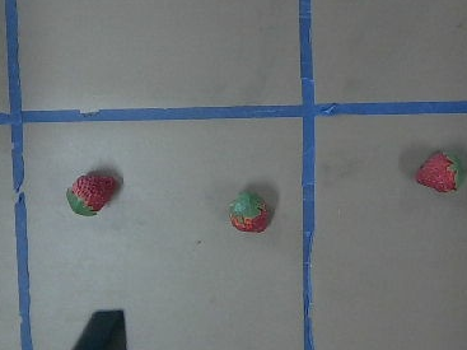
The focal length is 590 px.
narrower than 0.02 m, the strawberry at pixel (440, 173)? no
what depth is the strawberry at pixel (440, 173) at about 18.0 in
